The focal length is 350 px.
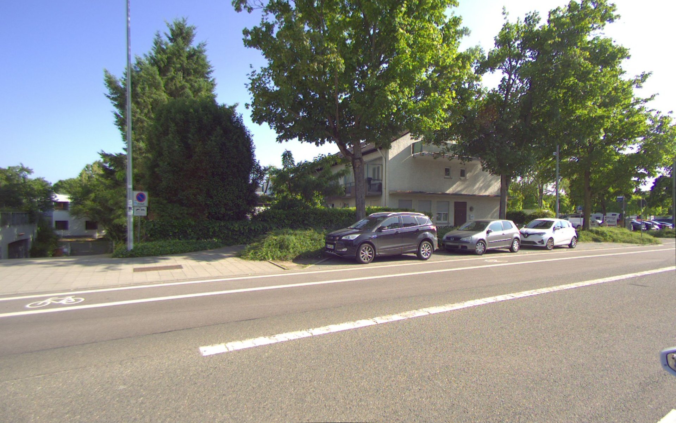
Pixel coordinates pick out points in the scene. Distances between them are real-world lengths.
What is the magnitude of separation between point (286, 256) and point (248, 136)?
262 inches

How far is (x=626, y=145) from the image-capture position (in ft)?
90.3

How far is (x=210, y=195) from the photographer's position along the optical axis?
15.5m

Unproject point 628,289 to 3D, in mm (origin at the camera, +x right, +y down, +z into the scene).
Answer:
(5763, 1455, 6940)

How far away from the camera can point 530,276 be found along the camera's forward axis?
27.2ft

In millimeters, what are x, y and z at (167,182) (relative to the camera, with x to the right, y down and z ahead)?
(-7158, -1236, 14316)

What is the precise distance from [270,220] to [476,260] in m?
9.54

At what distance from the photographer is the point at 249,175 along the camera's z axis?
53.7ft

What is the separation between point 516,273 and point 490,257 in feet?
12.6

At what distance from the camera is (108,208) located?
30.4 metres

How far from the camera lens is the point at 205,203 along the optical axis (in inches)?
591

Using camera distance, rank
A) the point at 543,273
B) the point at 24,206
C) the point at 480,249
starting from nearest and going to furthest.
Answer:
1. the point at 543,273
2. the point at 480,249
3. the point at 24,206

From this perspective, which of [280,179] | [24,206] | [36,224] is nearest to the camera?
[280,179]

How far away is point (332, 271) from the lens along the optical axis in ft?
31.0

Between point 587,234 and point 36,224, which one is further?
point 36,224

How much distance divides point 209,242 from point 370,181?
16.6 meters

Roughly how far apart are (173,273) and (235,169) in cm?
733

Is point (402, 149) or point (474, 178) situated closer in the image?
point (402, 149)

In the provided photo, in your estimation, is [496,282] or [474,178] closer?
[496,282]

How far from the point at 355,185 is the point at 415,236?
12.7 ft

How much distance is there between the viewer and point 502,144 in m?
18.5

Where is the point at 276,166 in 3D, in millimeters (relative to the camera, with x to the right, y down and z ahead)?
(-3169, -2250, 17216)

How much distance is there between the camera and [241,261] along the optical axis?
11.0m
